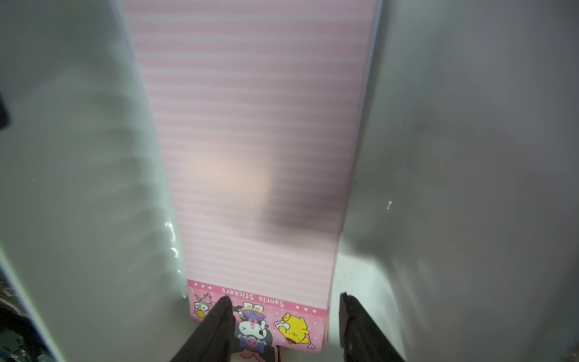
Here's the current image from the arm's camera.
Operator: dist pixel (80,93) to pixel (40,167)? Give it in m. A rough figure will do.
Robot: 0.03
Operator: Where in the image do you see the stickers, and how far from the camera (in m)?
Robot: (257,157), 0.10m
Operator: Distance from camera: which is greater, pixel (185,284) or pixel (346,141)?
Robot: pixel (185,284)
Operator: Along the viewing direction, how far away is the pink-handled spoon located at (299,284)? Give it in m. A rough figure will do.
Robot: No pink-handled spoon in this image
